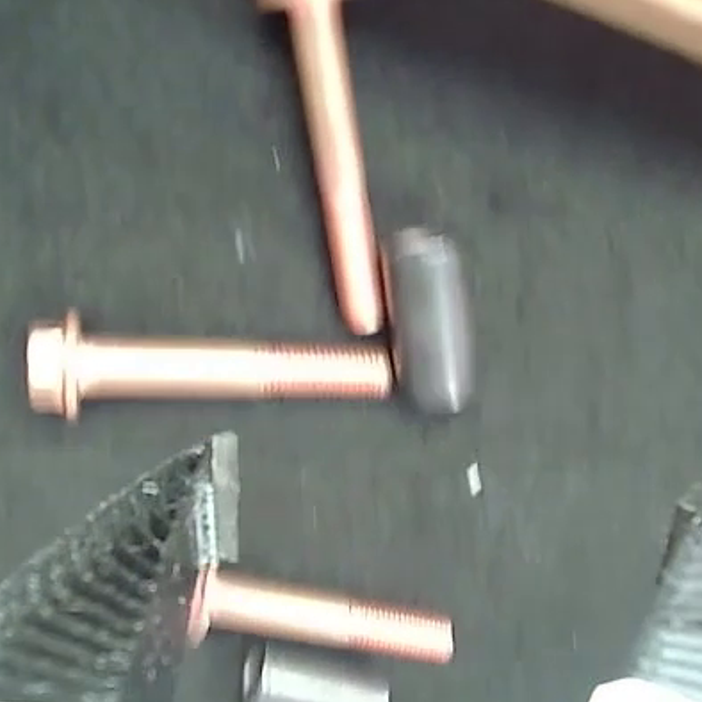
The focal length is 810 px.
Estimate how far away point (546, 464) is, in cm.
16.6
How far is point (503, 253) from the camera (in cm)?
15.2
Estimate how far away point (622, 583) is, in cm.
17.8
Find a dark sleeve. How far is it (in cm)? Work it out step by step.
Pixel: (430, 318)
Opposite edges: (420, 229), (440, 415)
Span in pixels = √((440 - 420)² + (415 - 229)²) = 187 px
Actual span ≈ 3.5 cm
Distance from the camera = focal length × actual span / span in pixels = 810 × 3.5 / 187 = 15.2 cm
